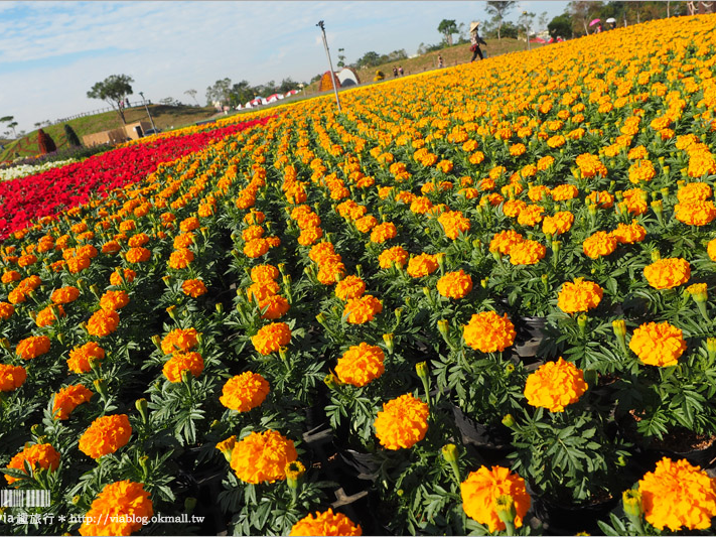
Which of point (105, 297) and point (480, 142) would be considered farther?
point (480, 142)

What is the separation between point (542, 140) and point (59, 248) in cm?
781

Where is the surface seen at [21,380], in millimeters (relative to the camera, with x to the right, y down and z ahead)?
(-2672, 890, 3350)

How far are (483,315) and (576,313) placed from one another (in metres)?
0.68

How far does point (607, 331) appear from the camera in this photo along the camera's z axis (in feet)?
8.18

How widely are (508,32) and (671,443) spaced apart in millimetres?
86729

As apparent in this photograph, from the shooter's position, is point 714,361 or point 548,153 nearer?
point 714,361

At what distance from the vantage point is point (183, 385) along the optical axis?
2.93 m

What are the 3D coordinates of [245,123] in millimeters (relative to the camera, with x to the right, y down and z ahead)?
(-5428, -7020, 19902)

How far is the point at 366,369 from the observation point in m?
2.43

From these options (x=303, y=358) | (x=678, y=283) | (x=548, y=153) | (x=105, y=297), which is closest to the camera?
(x=678, y=283)

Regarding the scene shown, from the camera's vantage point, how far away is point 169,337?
312 centimetres

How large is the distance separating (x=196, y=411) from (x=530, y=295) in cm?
251

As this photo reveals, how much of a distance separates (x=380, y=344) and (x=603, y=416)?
151 cm

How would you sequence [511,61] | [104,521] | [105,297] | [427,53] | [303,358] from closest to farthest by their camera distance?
[104,521]
[303,358]
[105,297]
[511,61]
[427,53]

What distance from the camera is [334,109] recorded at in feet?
57.8

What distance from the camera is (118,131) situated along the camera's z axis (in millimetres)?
44842

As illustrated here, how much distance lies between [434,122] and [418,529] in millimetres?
8663

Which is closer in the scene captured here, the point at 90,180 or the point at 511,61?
the point at 90,180

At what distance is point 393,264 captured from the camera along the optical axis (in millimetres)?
3644

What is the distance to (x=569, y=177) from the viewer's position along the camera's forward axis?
16.8 feet

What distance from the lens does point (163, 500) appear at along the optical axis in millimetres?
2339

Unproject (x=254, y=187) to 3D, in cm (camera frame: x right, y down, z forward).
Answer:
(-173, -135, 690)
